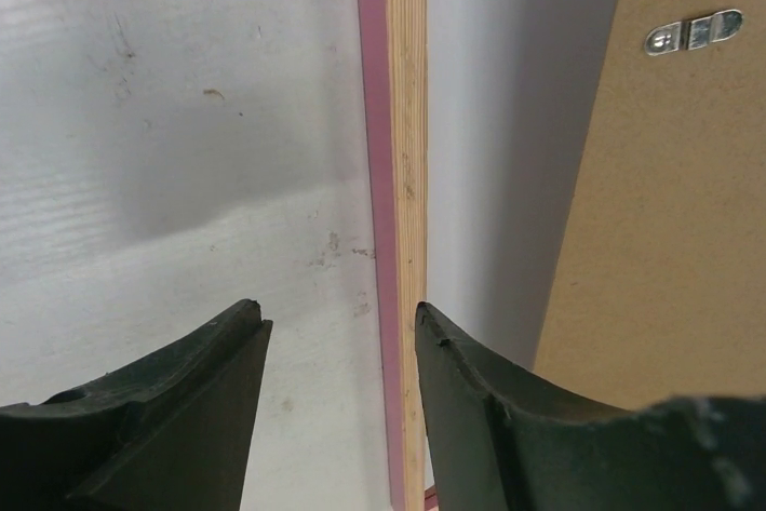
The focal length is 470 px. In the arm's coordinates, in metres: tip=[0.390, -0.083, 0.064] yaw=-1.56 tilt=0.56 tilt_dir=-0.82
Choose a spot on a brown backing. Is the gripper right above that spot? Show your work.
Brown backing: at (694, 99)
Spot straight below the gripper: (286, 238)
Offset right in the image: about 0.117 m
Offset up in the image: about 0.060 m
Image right, in the arm's axes = (cos(yaw), sin(yaw)) = (cos(-1.56), sin(-1.56)) = (0.011, -1.000)
Image up, in the arm's axes = (-sin(yaw), cos(yaw)) = (1.000, 0.011)
Move = offset right * image right + offset up * image up = 0.117 * (0.011, -1.000) + 0.060 * (1.000, 0.011) = (0.061, -0.116) m
New position = tip + move = (0.390, -0.083) + (0.061, -0.116) = (0.451, -0.199) m
Distance to move = sqrt(0.061^2 + (-0.116)^2) = 0.131 m
Lined up (within 0.02 m)? 0.131 >= 0.02, so no
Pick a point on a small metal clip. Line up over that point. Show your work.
Small metal clip: at (690, 35)
Spot straight below the gripper: (286, 238)
Offset right in the image: about 0.113 m
Offset up in the image: about 0.078 m
Image right, in the arm's axes = (cos(yaw), sin(yaw)) = (cos(-1.56), sin(-1.56)) = (0.011, -1.000)
Image up, in the arm's axes = (-sin(yaw), cos(yaw)) = (1.000, 0.011)
Move = offset right * image right + offset up * image up = 0.113 * (0.011, -1.000) + 0.078 * (1.000, 0.011) = (0.079, -0.112) m
New position = tip + move = (0.390, -0.083) + (0.079, -0.112) = (0.469, -0.195) m
Distance to move = sqrt(0.079^2 + (-0.112)^2) = 0.137 m
Lined up to begin with (within 0.02 m)? 0.137 >= 0.02, so no
